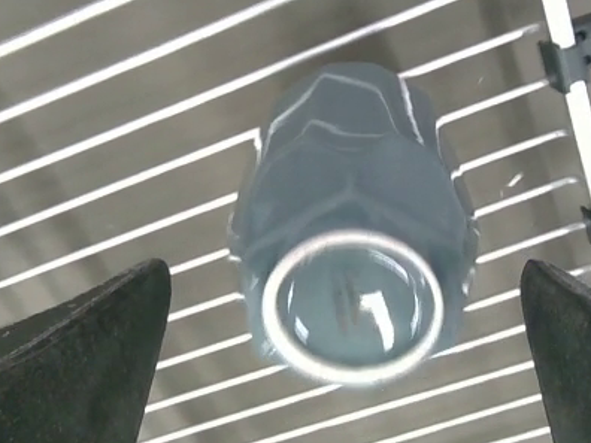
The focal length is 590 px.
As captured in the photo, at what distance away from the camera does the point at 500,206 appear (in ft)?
0.992

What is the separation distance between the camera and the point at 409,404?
36.8cm

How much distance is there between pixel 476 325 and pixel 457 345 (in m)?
0.017

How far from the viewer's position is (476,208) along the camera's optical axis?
30.5 cm

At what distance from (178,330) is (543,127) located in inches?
9.22

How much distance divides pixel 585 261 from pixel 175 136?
0.764ft

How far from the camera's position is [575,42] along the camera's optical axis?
20.1cm

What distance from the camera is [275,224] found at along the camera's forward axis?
0.153 metres

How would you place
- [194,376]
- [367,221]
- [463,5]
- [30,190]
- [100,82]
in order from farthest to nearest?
[194,376], [30,190], [100,82], [463,5], [367,221]

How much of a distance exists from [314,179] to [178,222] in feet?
0.598

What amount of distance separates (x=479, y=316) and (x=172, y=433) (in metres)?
0.211

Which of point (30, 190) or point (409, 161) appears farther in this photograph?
point (30, 190)

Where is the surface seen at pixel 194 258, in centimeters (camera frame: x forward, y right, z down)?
(33.1, -5.4, 2.0)

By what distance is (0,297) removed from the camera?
0.355m

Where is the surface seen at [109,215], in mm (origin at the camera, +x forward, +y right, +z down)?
(325, -98, -4)

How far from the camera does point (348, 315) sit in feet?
0.510

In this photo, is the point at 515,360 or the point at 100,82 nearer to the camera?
the point at 100,82

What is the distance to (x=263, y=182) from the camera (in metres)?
0.170

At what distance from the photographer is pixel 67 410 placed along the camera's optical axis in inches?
4.04

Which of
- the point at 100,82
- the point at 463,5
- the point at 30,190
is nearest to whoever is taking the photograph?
the point at 463,5

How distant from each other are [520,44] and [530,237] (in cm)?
10.6

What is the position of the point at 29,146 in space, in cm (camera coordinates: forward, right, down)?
(31.2, -13.5, -3.9)

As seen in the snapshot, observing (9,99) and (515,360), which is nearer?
(9,99)
